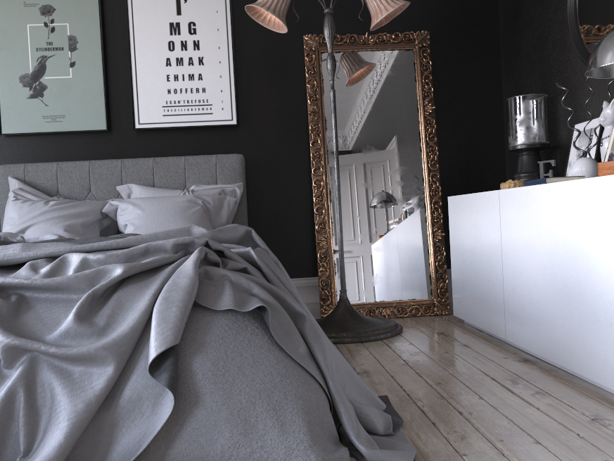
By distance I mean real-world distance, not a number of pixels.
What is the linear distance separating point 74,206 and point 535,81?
3.28 meters

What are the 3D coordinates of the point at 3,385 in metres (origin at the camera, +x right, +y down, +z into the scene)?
(-0.93, 0.47, 1.90)

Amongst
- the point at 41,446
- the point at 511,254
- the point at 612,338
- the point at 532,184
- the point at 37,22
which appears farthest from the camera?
the point at 37,22

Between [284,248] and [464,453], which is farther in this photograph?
[284,248]

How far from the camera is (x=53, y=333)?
197 cm

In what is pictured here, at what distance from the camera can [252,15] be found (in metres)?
4.23

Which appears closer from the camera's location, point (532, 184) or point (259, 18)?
point (532, 184)

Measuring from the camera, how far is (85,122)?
15.3 ft

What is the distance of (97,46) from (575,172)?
11.3ft

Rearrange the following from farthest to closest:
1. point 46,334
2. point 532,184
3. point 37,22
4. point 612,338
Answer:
point 37,22, point 532,184, point 612,338, point 46,334

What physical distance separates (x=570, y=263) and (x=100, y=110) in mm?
3480

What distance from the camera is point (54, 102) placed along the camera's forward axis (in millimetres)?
4635

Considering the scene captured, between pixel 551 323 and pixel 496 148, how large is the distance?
233 cm

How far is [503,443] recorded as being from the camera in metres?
2.07

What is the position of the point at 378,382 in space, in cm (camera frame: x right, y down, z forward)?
(34, 71, 291)

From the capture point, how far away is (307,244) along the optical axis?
15.9 ft

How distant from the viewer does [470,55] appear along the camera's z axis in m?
4.94

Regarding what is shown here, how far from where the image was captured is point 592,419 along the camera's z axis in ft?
7.41

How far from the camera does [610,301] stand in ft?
7.96

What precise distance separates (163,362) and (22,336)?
46cm

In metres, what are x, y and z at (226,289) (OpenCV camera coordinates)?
(-0.28, 0.20, 2.13)

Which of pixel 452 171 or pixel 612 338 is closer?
pixel 612 338

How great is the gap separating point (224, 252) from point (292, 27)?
3.00 metres
